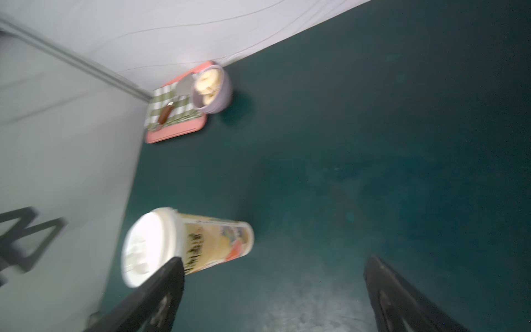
Determine if the cup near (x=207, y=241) is positioned left of the end effector.
yes

whats the distance to the white lid near (x=153, y=242) from the gripper fingers
19.2 centimeters

Distance from the jaw tips to the cup along the approach axis?
12.3 centimeters

